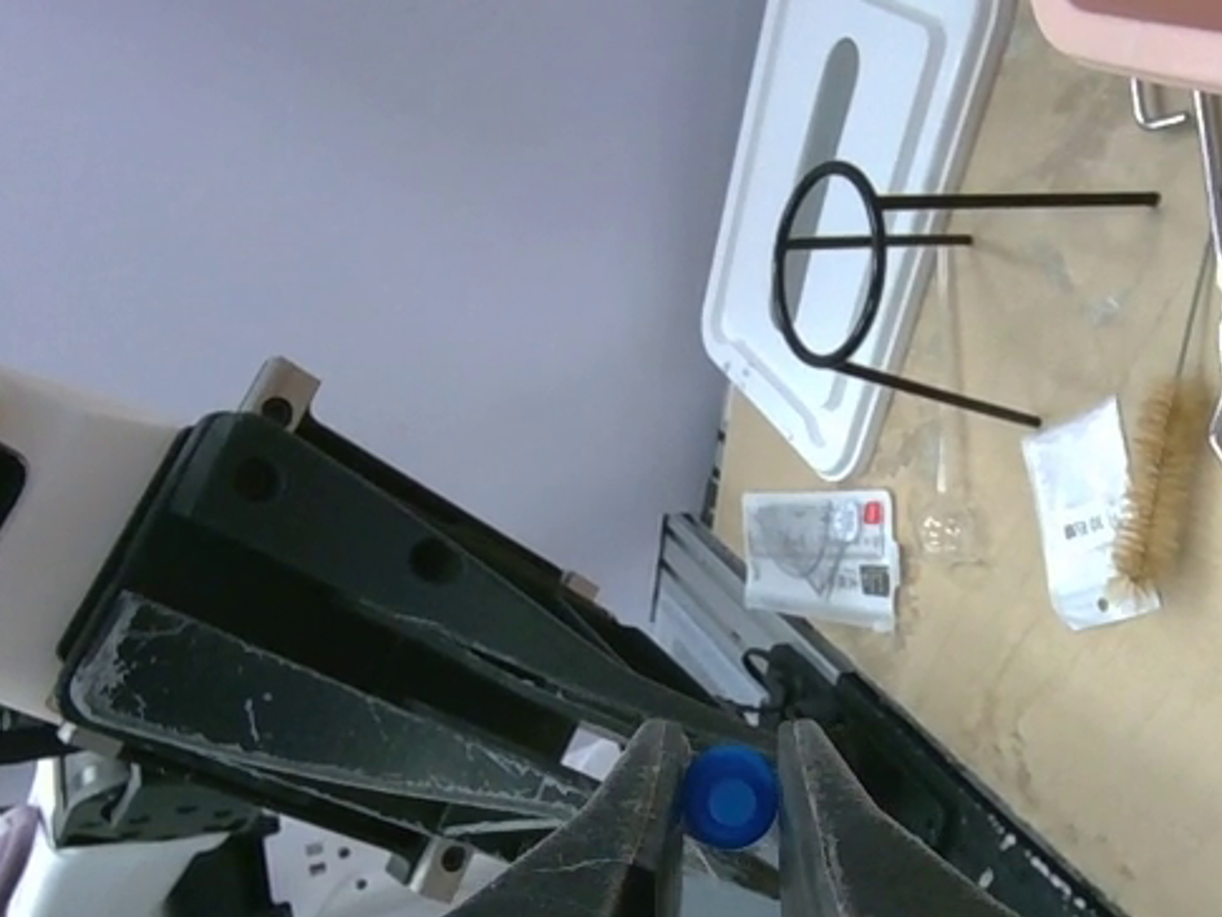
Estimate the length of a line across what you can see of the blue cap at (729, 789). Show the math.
True span ≈ 1.2 cm
Edge pixels: (729, 746), (729, 847)
Span in the image = 847 - 746 = 101 px
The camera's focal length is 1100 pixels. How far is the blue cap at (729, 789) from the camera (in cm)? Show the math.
Distance = focal length × true span / span in the image = 1100 × 1.2 / 101 = 13.1 cm
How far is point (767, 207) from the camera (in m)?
0.696
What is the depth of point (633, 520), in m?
0.872
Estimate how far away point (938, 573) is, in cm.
60.1
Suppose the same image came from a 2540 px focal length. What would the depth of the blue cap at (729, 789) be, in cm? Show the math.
Distance = focal length × true span / span in the image = 2540 × 1.2 / 101 = 30.2 cm
